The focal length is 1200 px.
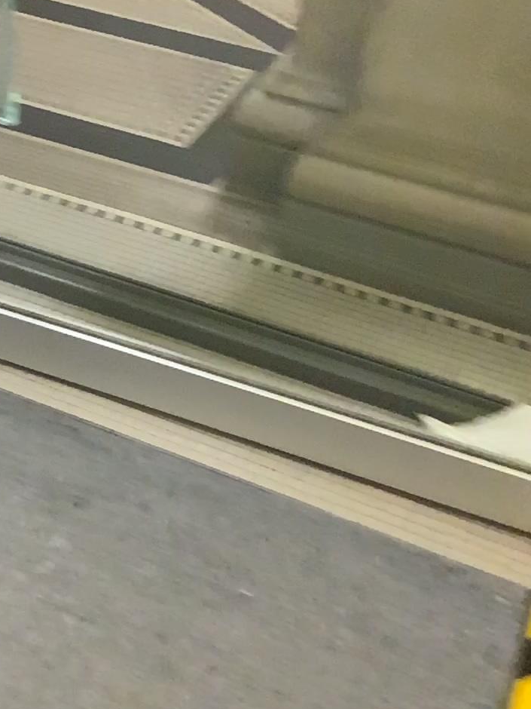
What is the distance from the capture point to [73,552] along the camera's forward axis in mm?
1722

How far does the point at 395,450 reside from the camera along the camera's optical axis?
6.09 ft

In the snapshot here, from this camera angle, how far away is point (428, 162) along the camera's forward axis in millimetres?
2221

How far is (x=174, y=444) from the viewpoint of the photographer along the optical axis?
1922mm

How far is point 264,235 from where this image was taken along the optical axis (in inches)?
94.4

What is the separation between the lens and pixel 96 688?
1.56 meters

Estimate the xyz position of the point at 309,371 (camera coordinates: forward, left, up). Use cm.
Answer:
(205, -7, -3)

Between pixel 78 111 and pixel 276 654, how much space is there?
1602 millimetres

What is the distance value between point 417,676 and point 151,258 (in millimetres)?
983

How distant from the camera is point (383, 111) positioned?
222cm

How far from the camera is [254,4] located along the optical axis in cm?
338

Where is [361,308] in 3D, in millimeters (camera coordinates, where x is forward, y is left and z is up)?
(2280, -179, 86)

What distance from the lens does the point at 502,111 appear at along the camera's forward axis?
84.0 inches

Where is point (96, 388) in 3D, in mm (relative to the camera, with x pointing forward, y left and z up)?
(1944, 275, -55)
